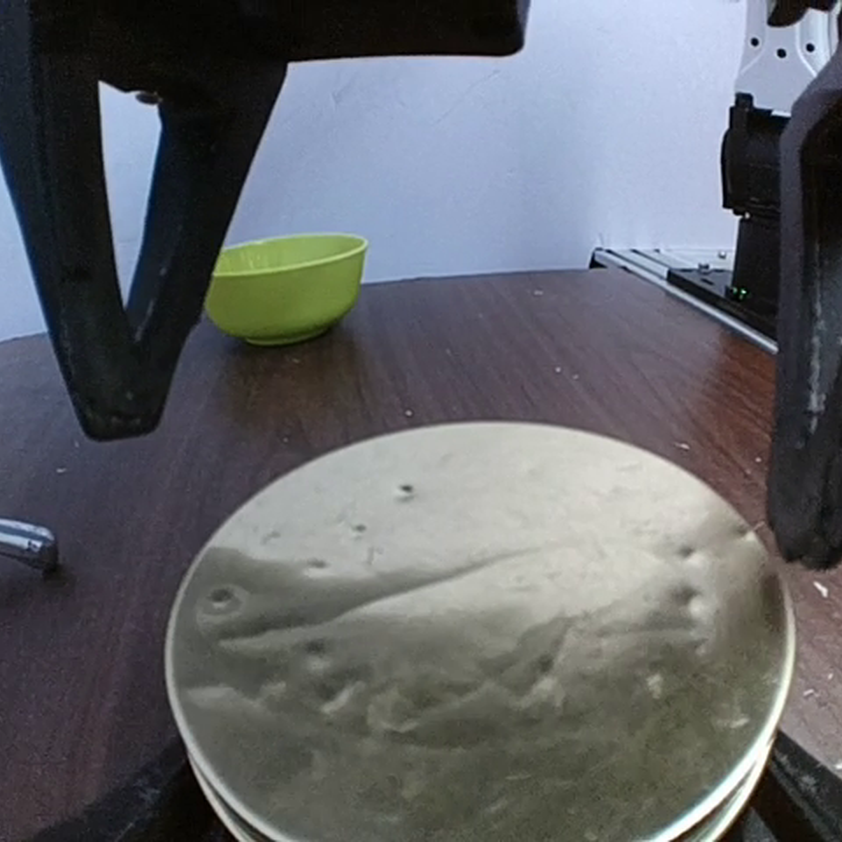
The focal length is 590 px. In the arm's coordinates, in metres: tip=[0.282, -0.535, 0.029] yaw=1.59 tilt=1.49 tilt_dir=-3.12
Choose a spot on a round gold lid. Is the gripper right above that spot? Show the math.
Round gold lid: pixel (465, 632)
Spot straight below the gripper: (483, 744)
Offset right in the picture ≈ -0.001 m
Offset up in the picture ≈ -0.010 m (measured in the arm's xy plane; from this camera angle, the point appears above the landing spot)
Picture right, in the arm's axes = (cos(yaw), sin(yaw)) = (cos(1.59), sin(1.59)) = (-0.019, 1.000)
Picture up, in the arm's axes = (-sin(yaw), cos(yaw)) = (-1.000, -0.019)
Move = offset right · picture right + offset up · picture up = -0.001 · (-0.019, 1.000) + (-0.010) · (-1.000, -0.019) = (0.010, -0.001) m
Target = tip + move = (0.282, -0.535) + (0.010, -0.001) = (0.292, -0.536) m
Length of the move = √(0.010² + (-0.001)²) = 0.010 m
Lined up (within 0.02 m)? 0.010 < 0.02, so yes
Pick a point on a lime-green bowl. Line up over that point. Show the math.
Lime-green bowl: pixel (281, 290)
Spot straight below the gripper: (483, 744)
Offset right in the picture ≈ -0.111 m
Offset up in the picture ≈ 0.253 m
Picture right, in the arm's axes = (cos(yaw), sin(yaw)) = (cos(1.59), sin(1.59)) = (-0.019, 1.000)
Picture up, in the arm's axes = (-sin(yaw), cos(yaw)) = (-1.000, -0.019)
Move = offset right · picture right + offset up · picture up = -0.111 · (-0.019, 1.000) + 0.253 · (-1.000, -0.019) = (-0.251, -0.116) m
Target = tip + move = (0.282, -0.535) + (-0.251, -0.116) = (0.031, -0.651) m
Length of the move = √((-0.251)² + (-0.116)²) = 0.277 m
Lined up to begin with (within 0.02 m)? 0.277 ≥ 0.02, so no
